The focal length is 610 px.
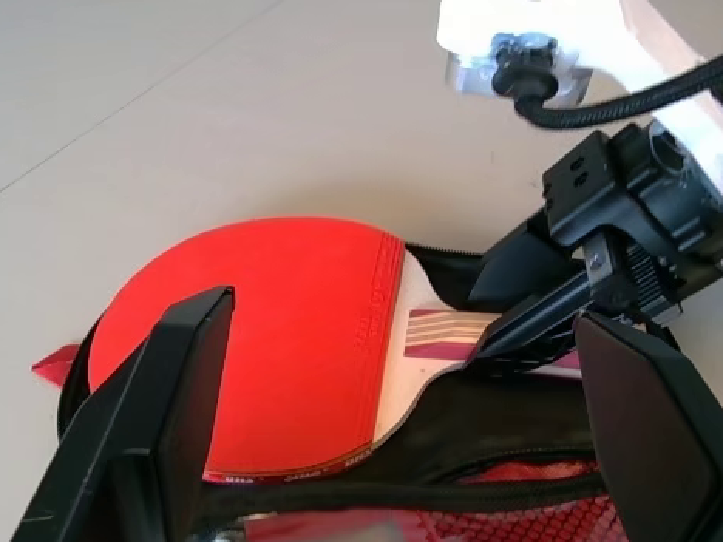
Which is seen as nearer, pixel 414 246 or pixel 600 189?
pixel 600 189

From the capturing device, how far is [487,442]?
25.0cm

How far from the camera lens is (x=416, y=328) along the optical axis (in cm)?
28.2

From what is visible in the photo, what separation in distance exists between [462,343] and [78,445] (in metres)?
0.214

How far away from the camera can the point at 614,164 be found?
22.2 cm

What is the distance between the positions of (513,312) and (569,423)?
51mm

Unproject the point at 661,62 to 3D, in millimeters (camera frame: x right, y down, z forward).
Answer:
(85, -59, 174)

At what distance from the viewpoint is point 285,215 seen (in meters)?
0.373

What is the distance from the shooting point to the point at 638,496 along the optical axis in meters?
0.097

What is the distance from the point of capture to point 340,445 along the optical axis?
237 mm

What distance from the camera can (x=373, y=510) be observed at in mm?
229

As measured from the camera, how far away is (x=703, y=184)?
0.659ft

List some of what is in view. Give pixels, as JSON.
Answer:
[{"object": "paddle", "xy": [277, 340]}]

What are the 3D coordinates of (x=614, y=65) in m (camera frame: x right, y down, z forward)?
(0.072, -0.059, 0.175)

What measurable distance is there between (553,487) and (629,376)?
0.142m

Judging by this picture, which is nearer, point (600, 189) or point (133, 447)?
point (133, 447)

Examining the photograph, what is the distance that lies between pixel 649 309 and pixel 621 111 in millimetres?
90
